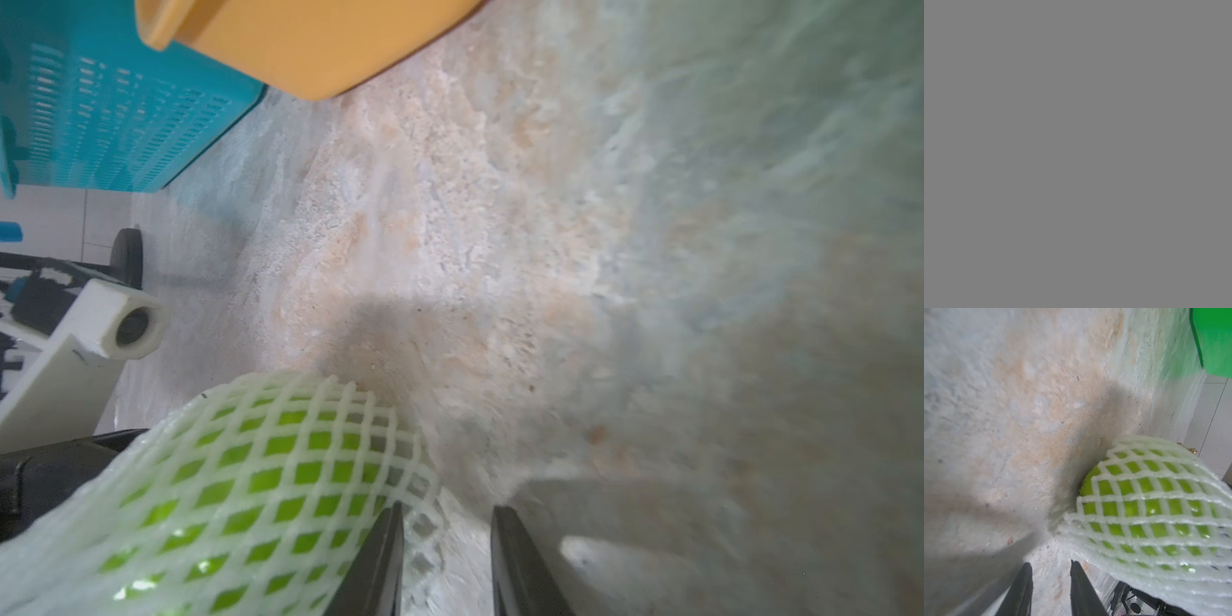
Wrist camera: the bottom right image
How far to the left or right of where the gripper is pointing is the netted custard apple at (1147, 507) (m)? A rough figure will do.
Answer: That's 0.04 m right.
